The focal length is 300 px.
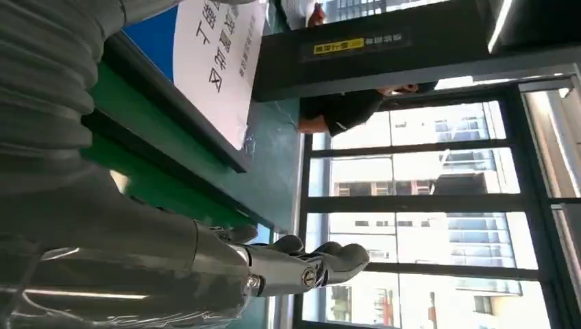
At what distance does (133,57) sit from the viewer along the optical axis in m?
0.29

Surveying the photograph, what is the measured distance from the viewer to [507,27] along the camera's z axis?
1.499ft

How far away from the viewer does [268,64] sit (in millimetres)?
605

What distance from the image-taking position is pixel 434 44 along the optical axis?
1.627 feet

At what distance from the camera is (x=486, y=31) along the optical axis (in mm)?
469

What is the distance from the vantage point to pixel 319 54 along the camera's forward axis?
1.892 feet

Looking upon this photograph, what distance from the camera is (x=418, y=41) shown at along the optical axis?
0.51 meters

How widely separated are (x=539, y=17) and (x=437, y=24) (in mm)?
139

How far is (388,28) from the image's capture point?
54.4cm

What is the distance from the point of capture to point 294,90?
0.57m

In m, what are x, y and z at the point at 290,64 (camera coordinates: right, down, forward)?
(0.000, -0.202, 0.588)

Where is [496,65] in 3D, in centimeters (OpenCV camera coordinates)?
(32.5, -16.0, 46.5)

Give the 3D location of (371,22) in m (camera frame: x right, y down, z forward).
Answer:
(0.154, -0.277, 0.566)
